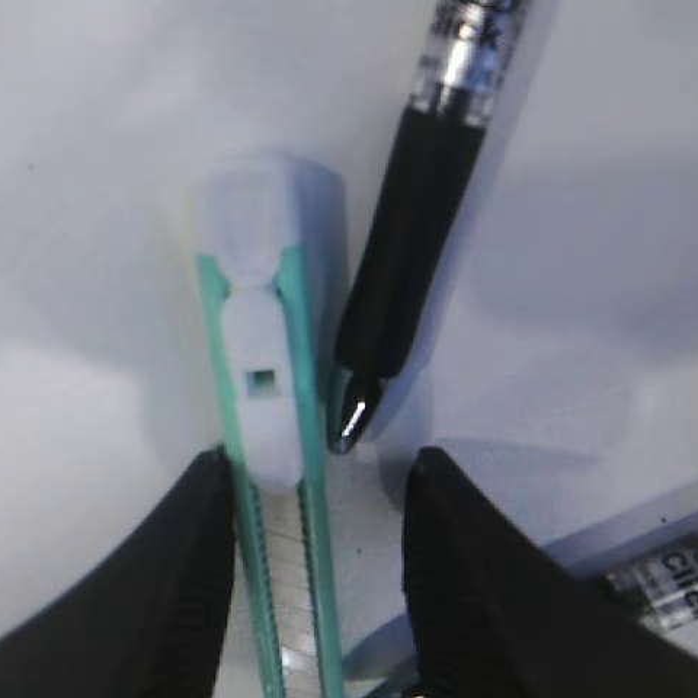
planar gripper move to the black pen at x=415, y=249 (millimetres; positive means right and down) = [15, -40]
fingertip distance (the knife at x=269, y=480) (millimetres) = 13
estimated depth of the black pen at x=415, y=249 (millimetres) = 103
